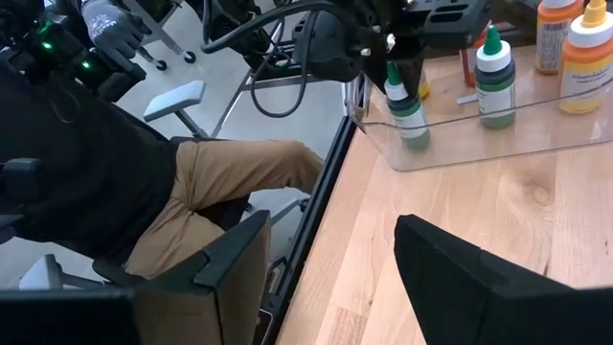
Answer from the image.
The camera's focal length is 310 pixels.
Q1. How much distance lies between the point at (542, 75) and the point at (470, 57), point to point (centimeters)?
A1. 8.7 centimeters

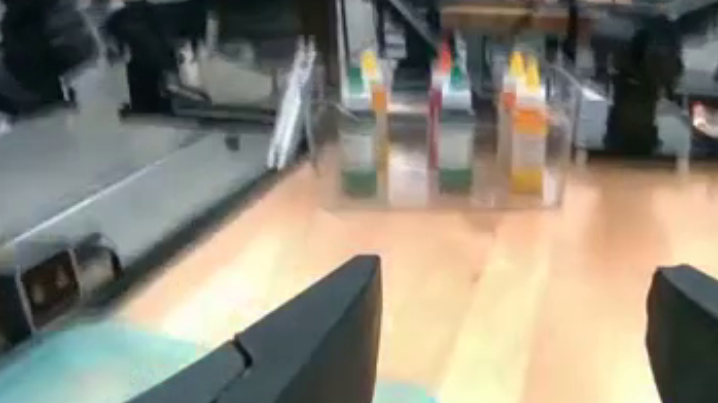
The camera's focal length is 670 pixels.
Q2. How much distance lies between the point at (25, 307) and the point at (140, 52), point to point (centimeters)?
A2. 51.6 centimeters

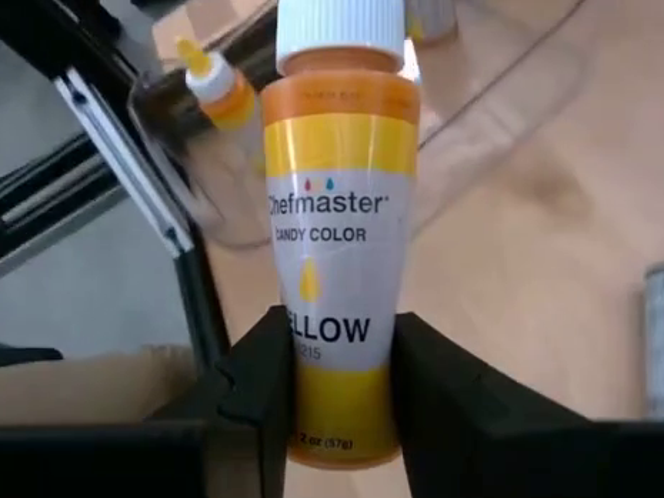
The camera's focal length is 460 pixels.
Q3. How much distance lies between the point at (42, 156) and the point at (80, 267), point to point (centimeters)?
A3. 128.4 centimeters

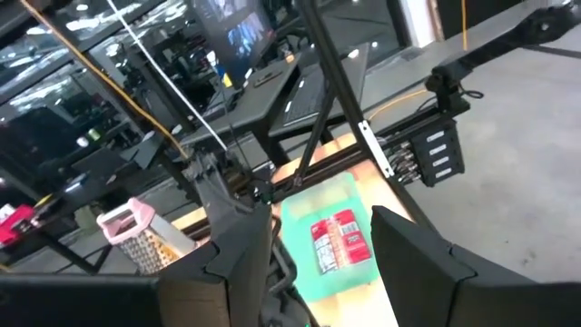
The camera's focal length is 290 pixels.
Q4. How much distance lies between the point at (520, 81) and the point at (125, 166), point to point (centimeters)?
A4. 286.4 centimeters

